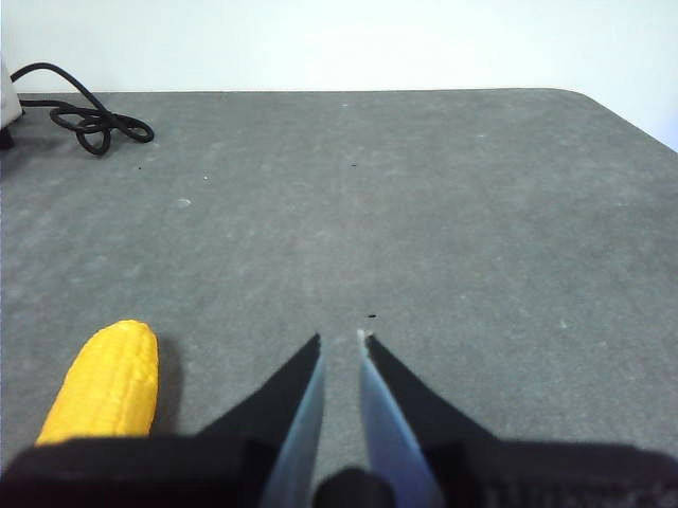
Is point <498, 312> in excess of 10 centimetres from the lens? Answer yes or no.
Yes

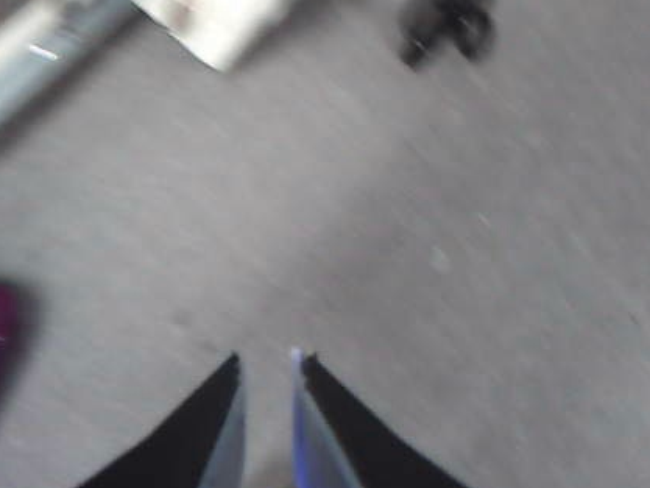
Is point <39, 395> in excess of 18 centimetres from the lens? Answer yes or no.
Yes

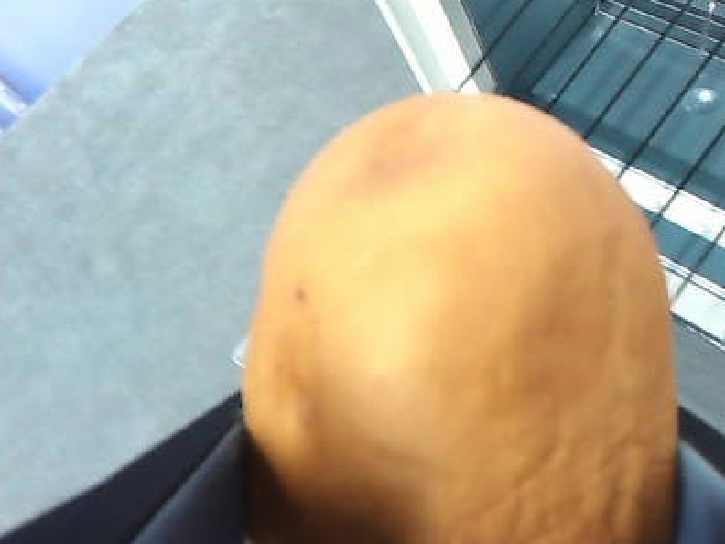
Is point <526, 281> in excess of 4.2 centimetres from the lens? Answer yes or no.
Yes

